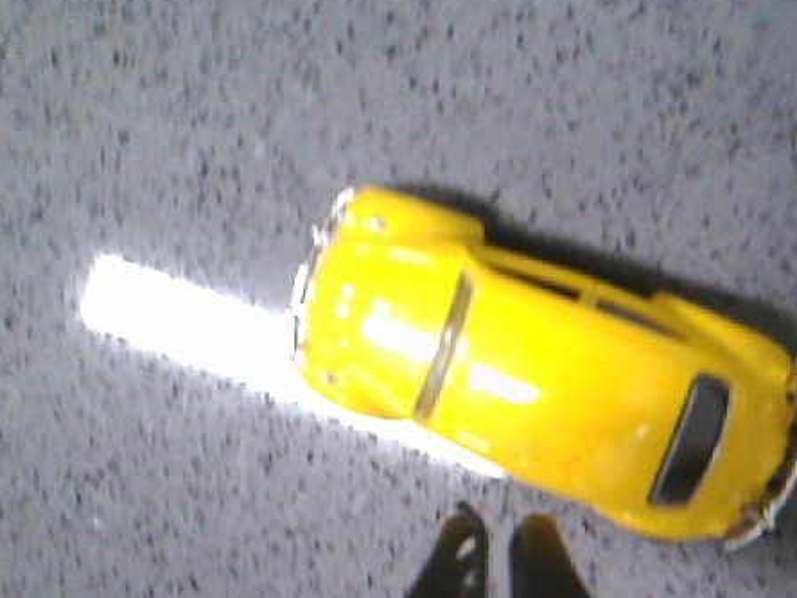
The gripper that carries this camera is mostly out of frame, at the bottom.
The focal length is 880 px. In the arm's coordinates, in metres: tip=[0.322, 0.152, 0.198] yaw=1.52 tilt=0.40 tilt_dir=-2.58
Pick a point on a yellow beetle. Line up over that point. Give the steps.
Yellow beetle: at (654, 410)
Spot straight below the gripper: (554, 502)
Gap right in the image: about 0.018 m
Gap up in the image: about 0.017 m
Image right, in the arm's axes = (cos(yaw), sin(yaw)) = (cos(1.52), sin(1.52)) = (0.051, 0.999)
Image up, in the arm's axes = (-sin(yaw), cos(yaw)) = (-0.999, 0.051)
Move = gap right * image right + gap up * image up = 0.018 * (0.051, 0.999) + 0.017 * (-0.999, 0.051) = (-0.016, 0.019) m
New position = tip + move = (0.322, 0.152) + (-0.016, 0.019) = (0.306, 0.171) m
Distance to move = sqrt((-0.016)^2 + 0.019^2) = 0.025 m
Lined up before the move (within 0.02 m)? 0.025 >= 0.02, so no
